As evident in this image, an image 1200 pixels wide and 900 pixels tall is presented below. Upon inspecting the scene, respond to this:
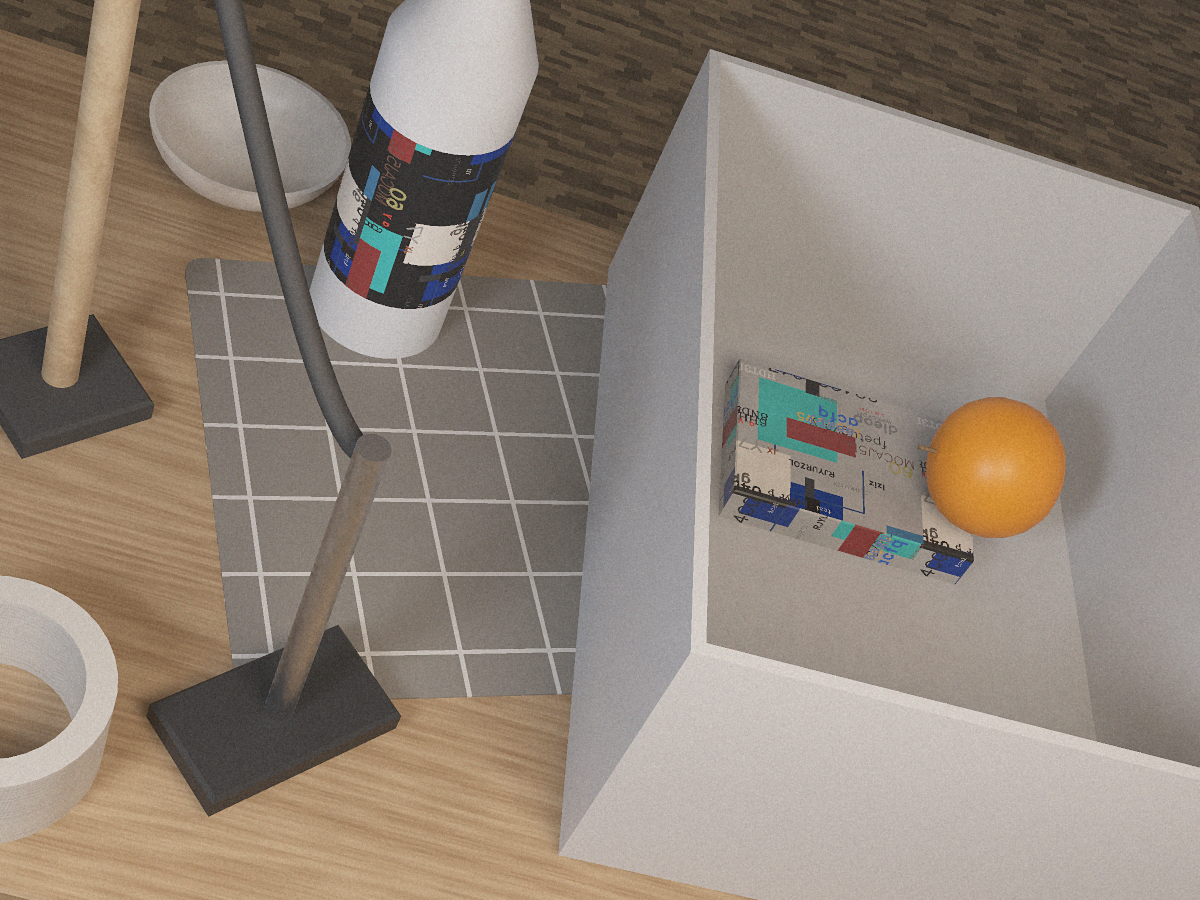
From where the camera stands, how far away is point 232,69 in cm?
64.6

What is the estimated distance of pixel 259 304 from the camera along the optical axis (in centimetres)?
96.4

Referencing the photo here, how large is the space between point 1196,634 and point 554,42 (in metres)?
1.88

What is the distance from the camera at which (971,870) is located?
0.80 metres

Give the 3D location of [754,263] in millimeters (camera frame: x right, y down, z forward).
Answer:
(92, -111, 1058)

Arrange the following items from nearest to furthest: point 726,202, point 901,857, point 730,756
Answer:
point 730,756
point 901,857
point 726,202

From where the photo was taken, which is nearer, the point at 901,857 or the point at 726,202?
the point at 901,857

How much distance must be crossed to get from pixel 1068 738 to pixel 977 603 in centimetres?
27.4

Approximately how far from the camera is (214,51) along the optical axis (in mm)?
2338

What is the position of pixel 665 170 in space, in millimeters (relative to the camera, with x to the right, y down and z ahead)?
(36, -156, 986)

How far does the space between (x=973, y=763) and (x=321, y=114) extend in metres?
0.55

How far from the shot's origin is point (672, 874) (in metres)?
0.81

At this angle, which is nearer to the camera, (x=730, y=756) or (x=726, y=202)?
(x=730, y=756)

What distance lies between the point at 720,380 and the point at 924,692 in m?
0.22

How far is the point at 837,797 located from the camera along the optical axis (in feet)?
2.48

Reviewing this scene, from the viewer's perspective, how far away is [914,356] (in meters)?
1.11

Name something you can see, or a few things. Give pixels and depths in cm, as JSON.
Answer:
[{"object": "bowl", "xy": [217, 141], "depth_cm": 103.2}]

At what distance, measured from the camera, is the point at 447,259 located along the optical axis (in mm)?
923
